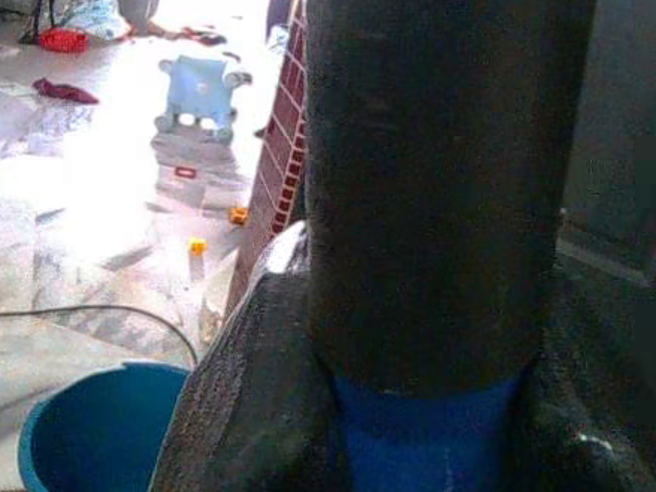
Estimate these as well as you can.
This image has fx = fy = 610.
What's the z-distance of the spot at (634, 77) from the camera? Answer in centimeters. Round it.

59cm

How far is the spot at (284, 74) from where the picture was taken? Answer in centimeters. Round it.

82cm

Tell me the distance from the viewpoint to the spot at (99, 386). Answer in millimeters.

817mm

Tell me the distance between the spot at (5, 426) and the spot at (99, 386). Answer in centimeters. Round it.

28cm

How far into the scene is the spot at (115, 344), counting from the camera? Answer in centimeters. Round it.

118cm

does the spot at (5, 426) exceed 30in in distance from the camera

yes

